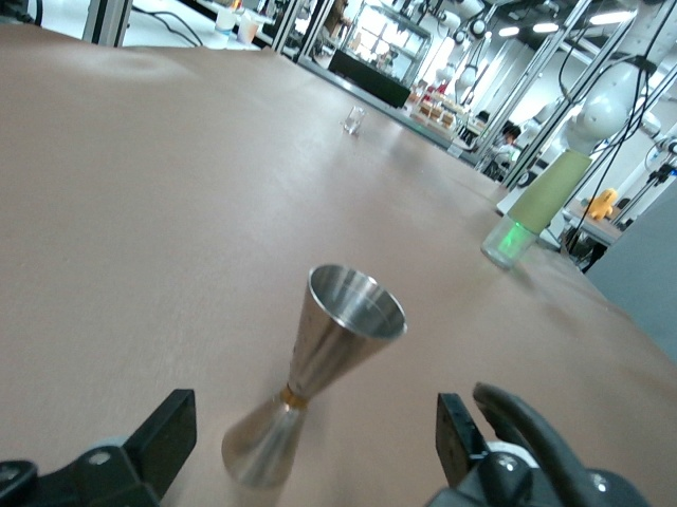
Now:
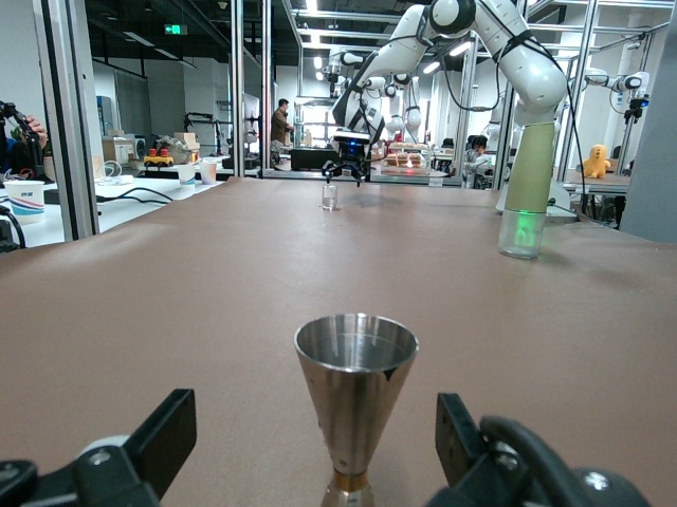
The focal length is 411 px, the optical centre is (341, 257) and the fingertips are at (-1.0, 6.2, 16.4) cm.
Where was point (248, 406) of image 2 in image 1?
[217, 291]
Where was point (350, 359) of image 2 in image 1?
[343, 310]
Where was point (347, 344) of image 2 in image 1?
[346, 297]
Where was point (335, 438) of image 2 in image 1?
[304, 367]
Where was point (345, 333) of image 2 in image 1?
[349, 286]
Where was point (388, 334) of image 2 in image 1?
[384, 306]
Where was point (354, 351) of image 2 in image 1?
[350, 305]
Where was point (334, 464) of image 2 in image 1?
[290, 383]
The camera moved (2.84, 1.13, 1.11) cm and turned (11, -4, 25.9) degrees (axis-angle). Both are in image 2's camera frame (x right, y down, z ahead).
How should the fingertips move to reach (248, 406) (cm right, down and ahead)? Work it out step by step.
Same point in image 1: (217, 291)
Lens distortion: small
Without the rotation = (217, 291) rotated by (-11, 4, -25.9) degrees = (288, 416)
Parallax in x = 288 - 248 = 40 px
Pixels from centre = 288 - 341 = -53 px
Depth = (focal length * move right - pixels from centre * move ahead) / parallax = (411 * 2.84 - (-53) * 1.11) / 40 = (1167.24 - (-58.83)) / 40 = 1226.07 / 40 = 30.7 cm
Right of the camera = (x - centre x) * depth / focal length = (248 - 341) * 30.7 / 411 = -6.9 cm
Down from the camera = (y - centre y) * depth / focal length = (406 - 257) * 30.7 / 411 = 11.1 cm
From the fingertips = (right, down, depth) - fingertips = (-6.9, 11.1, 30.7) - (-1.0, 6.2, 16.4) = (-5.9, 4.9, 14.3) cm
Between the fingers? no
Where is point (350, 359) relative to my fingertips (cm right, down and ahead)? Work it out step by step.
Same point in image 1: (343, 310)
Lens distortion: small
Without the rotation = (343, 310) rotated by (-11, 4, -25.9) degrees = (414, 378)
Parallax in x = 414 - 350 = 64 px
Pixels from centre = 414 - 341 = 73 px
Depth = (focal length * move right - pixels from centre * move ahead) / parallax = (411 * 2.84 - 73 * 1.11) / 64 = (1167.24 - 81.03) / 64 = 1086.21 / 64 = 17.0 cm
Right of the camera = (x - centre x) * depth / focal length = (350 - 341) * 17.0 / 411 = 0.4 cm
Down from the camera = (y - centre y) * depth / focal length = (359 - 257) * 17.0 / 411 = 4.2 cm
From the fingertips = (right, down, depth) - fingertips = (0.4, 4.2, 17.0) - (-1.0, 6.2, 16.4) = (1.4, -2.0, 0.6) cm
Between the fingers? no
